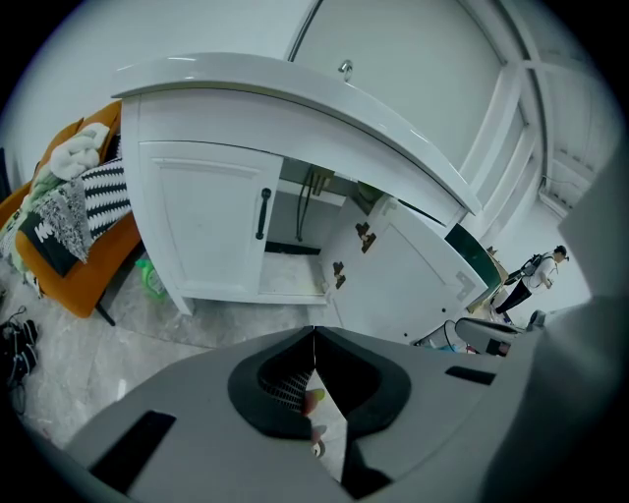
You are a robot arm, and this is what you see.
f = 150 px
So how far away from us is the point at (337, 304) in this picture? Round it.

Around 21 inches

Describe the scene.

A wide fisheye view shows a white cabinet with a faucet on top, with one door closed and the other swung open. To the left is an orange seat with patterned textiles and a white knotted cushion on a grey floor. A person in a light top and dark trousers stands in the background on the right.

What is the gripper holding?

Nothing clearly visible

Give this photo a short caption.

Gripper facing a white sink cabinet

